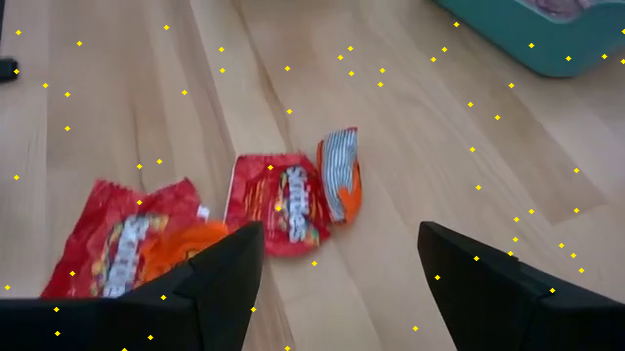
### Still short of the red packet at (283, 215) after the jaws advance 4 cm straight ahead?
Yes.

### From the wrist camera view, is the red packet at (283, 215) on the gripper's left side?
Yes.

